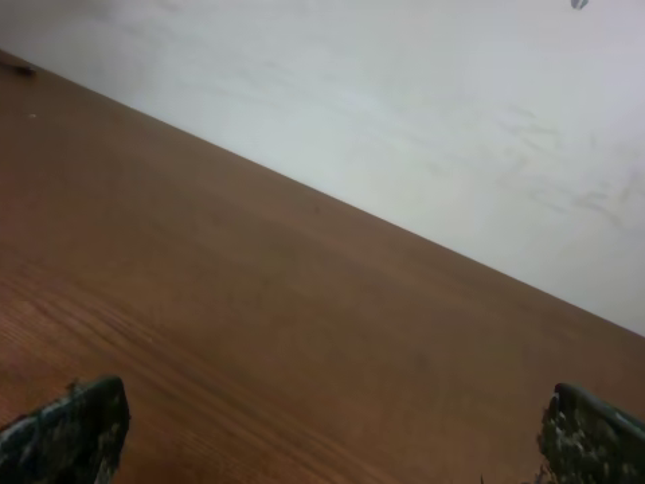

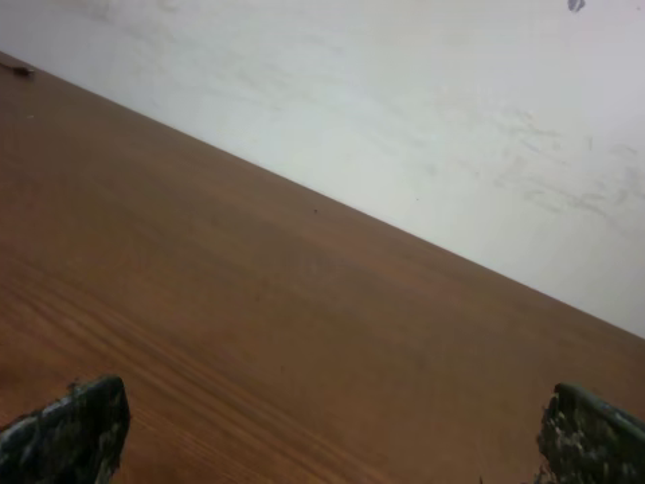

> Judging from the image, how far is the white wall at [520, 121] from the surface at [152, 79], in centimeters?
55.9 cm
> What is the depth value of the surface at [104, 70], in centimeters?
73.6 cm
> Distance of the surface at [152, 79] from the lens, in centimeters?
70.8 cm
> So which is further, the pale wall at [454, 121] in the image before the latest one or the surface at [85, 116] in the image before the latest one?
The surface at [85, 116] in the image before the latest one
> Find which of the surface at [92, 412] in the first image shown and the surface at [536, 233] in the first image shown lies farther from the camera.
The surface at [536, 233] in the first image shown
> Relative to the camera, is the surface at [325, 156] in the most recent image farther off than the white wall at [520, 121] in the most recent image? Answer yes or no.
Yes
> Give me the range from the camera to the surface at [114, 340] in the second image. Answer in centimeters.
31.8 cm
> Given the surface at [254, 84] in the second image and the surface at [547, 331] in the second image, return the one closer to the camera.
The surface at [547, 331] in the second image
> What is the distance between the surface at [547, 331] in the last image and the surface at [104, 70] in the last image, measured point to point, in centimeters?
77.6 cm
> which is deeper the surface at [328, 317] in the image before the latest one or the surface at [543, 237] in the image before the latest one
The surface at [543, 237] in the image before the latest one
